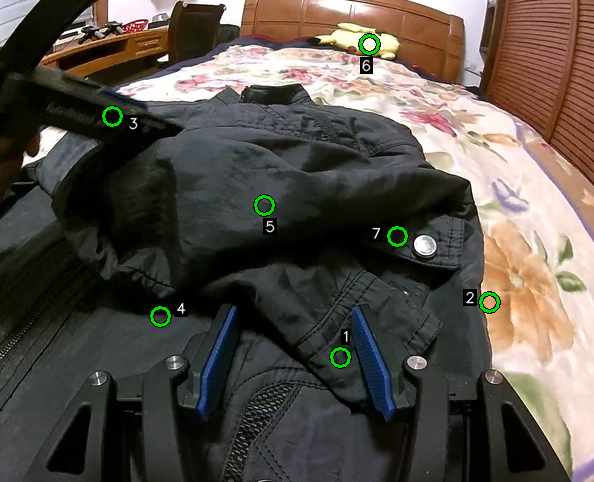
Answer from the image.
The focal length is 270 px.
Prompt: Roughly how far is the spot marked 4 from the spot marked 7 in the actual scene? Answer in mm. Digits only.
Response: 133

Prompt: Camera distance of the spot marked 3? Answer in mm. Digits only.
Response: 101

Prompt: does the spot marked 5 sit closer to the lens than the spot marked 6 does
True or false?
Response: true

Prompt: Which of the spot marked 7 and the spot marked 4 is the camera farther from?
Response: spot marked 7

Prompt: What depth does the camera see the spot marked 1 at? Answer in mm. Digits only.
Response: 100

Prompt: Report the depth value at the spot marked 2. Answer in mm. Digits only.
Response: 156

